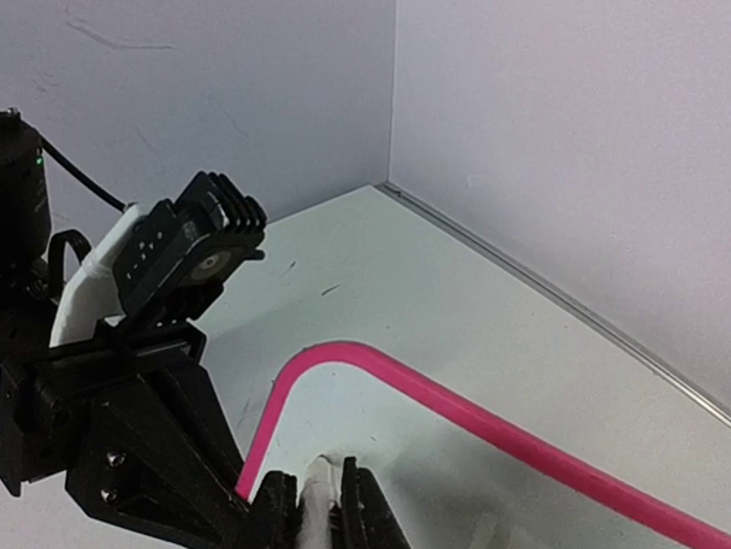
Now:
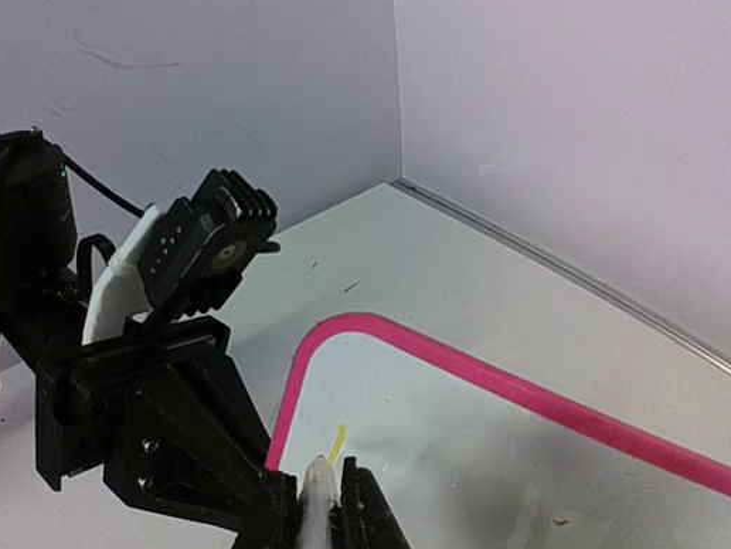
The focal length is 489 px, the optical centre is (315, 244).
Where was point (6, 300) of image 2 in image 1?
out of view
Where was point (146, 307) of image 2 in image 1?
[120, 311]
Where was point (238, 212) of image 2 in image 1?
[225, 221]
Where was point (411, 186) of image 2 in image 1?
[397, 191]
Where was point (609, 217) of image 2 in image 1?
[597, 241]
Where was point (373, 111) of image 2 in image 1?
[365, 111]
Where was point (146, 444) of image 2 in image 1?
[111, 458]
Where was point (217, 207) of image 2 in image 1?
[202, 214]
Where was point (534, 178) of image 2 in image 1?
[524, 194]
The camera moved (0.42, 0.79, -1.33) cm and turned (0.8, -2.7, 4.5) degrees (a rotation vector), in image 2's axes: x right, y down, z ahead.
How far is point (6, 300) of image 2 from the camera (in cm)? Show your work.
In image 1: out of view, so can't triangulate
Depth: about 20.3 cm
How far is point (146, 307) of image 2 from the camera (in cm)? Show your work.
In image 1: (120, 311)
Lens distortion: too large to triangulate
Depth: about 19.3 cm
